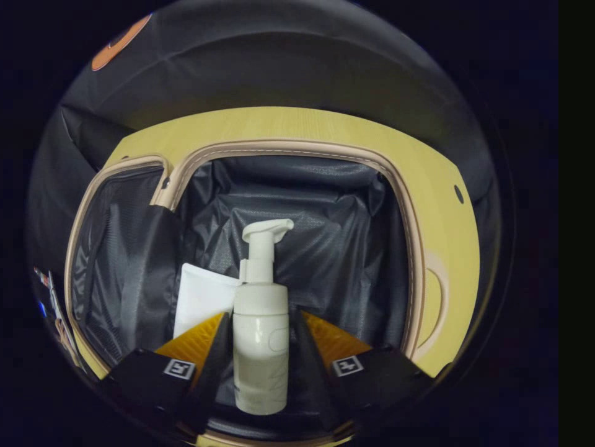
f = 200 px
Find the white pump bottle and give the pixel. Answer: <261, 354>
